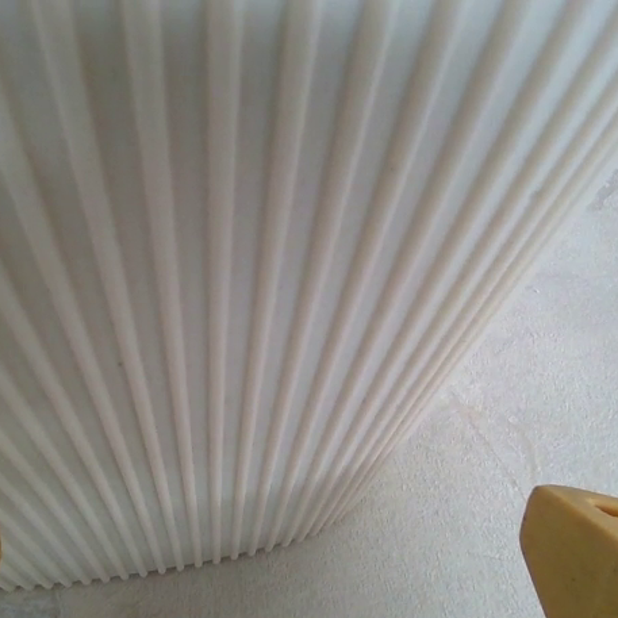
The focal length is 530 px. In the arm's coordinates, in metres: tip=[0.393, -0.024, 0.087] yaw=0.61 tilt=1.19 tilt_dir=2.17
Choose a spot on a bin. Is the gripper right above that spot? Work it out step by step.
Bin: at (230, 271)
Where the gripper would land: (243, 615)
Gap right in the picture: about -0.006 m
Gap up in the picture: about 0.010 m
Picture right, in the arm's axes = (cos(yaw), sin(yaw)) = (cos(0.61), sin(0.61)) = (0.820, 0.573)
Picture up, in the arm's axes = (-sin(yaw), cos(yaw)) = (-0.573, 0.820)
Move = gap right * picture right + gap up * picture up = -0.006 * (0.820, 0.573) + 0.010 * (-0.573, 0.820) = (-0.011, 0.005) m
New position = tip + move = (0.393, -0.024) + (-0.011, 0.005) = (0.382, -0.019) m
Distance to move = sqrt((-0.011)^2 + 0.005^2) = 0.012 m
Lined up (within 0.02 m)? 0.012 < 0.02, so yes
